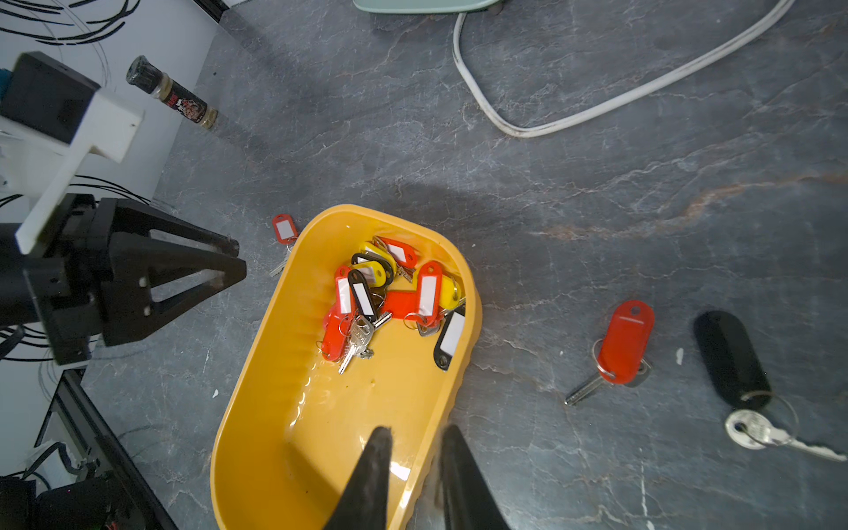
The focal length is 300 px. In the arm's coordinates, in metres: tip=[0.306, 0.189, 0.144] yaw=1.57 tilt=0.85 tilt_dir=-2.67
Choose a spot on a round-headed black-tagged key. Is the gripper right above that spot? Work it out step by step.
Round-headed black-tagged key: at (737, 376)
Spot straight below the gripper: (504, 388)
Error right in the image ≈ 0.123 m
Error up in the image ≈ 0.013 m
Image right, in the arm's axes = (cos(yaw), sin(yaw)) = (cos(1.57), sin(1.57)) = (0.001, 1.000)
Image up, in the arm's axes = (-sin(yaw), cos(yaw)) = (-1.000, 0.001)
Move = error right * image right + error up * image up = 0.123 * (0.001, 1.000) + 0.013 * (-1.000, 0.001) = (-0.013, 0.123) m
Goal = tip + move = (0.306, 0.189) + (-0.013, 0.123) = (0.293, 0.312) m
Length of the move = sqrt((-0.013)^2 + 0.123^2) = 0.124 m
Lined up (within 0.02 m)? 0.124 >= 0.02, so no
